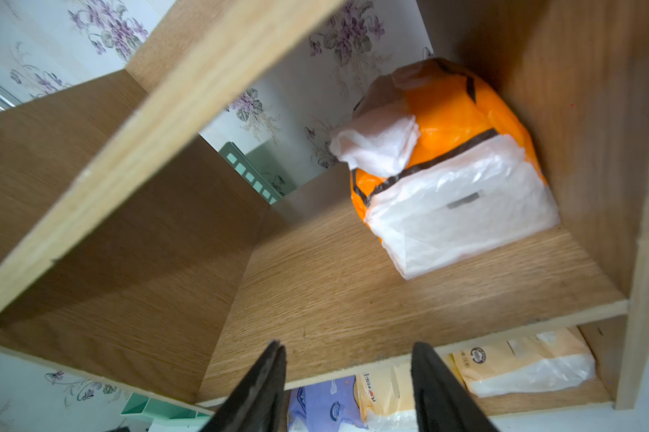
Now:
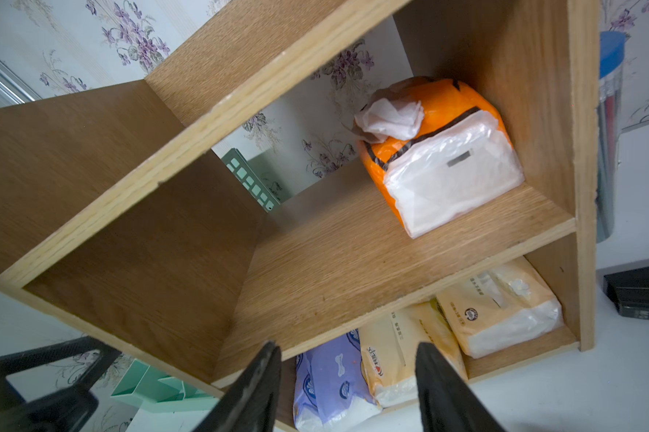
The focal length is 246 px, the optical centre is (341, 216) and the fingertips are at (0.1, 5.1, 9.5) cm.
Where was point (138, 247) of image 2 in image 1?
[114, 268]
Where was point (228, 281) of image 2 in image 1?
[219, 290]
